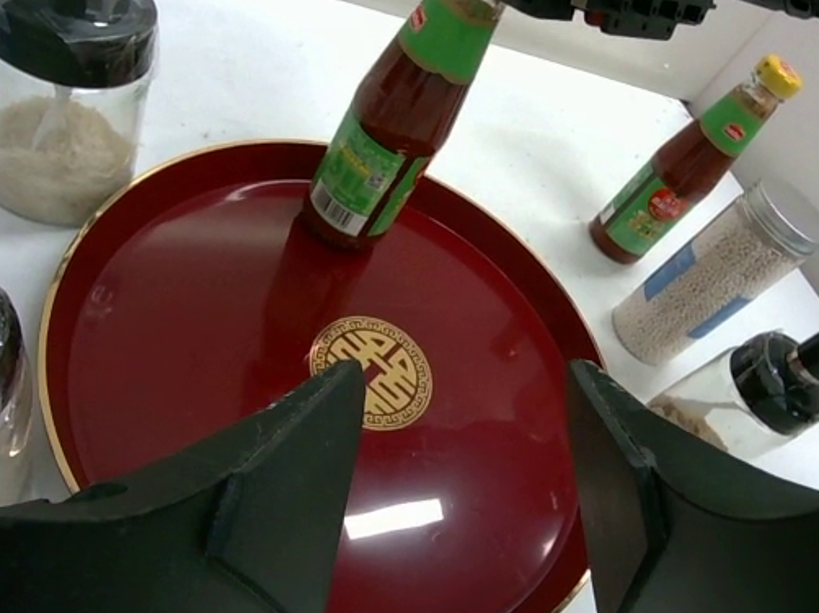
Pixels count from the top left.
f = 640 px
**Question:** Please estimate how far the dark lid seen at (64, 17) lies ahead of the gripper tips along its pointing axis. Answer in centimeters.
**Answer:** 15.2 cm

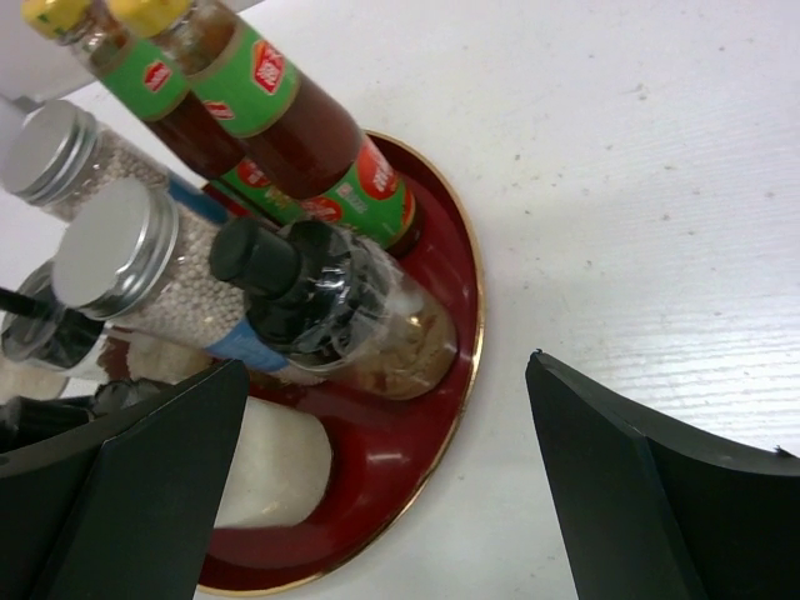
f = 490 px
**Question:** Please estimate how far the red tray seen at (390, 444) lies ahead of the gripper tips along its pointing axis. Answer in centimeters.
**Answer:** 3.4 cm

